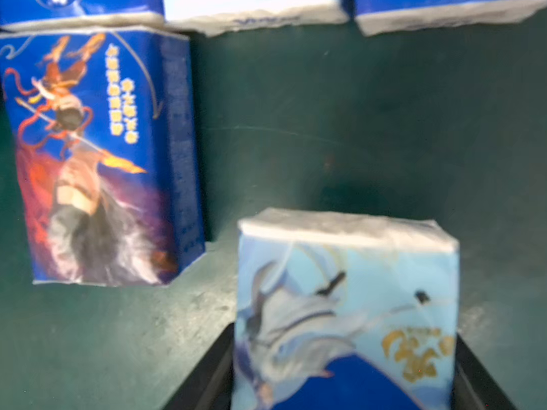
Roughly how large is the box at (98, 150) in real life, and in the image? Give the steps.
Actual span ≈ 7.5 cm
Edges: (89, 29), (110, 285)
Span in pixels = √((110 − 89)² + (285 − 29)²) = 257 px
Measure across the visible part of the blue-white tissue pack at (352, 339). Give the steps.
Actual span ≈ 4.7 cm
Edges: (234, 334), (455, 345)
Span in pixels = √((455 − 234)² + (345 − 334)²) = 221 px
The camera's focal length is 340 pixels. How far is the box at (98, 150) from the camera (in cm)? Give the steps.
Depth = focal length × actual span / span in pixels = 340 × 7.5 / 257 = 9.9 cm
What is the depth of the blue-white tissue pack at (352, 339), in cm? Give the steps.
Depth = focal length × actual span / span in pixels = 340 × 4.7 / 221 = 7.2 cm
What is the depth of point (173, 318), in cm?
14.1
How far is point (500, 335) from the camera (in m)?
0.13
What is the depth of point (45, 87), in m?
0.10
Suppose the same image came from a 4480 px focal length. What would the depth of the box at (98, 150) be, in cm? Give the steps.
Depth = focal length × actual span / span in pixels = 4480 × 7.5 / 257 = 130.7 cm
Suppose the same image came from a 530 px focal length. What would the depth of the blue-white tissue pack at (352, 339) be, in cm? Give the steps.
Depth = focal length × actual span / span in pixels = 530 × 4.7 / 221 = 11.3 cm
